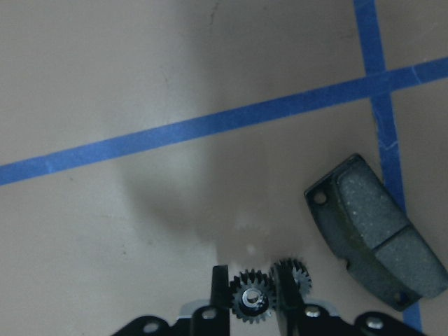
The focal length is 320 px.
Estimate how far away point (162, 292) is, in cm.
18.0
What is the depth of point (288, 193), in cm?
16.9
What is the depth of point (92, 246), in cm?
17.4
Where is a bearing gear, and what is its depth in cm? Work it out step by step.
Pixel: (253, 290)
Edge pixels: (251, 271), (255, 322)
Span in the image = √((255 - 251)² + (322 - 271)²) = 51 px
Physical span ≈ 2.4 cm
Depth = focal length × physical span / span in the image = 320 × 2.4 / 51 = 15.1 cm
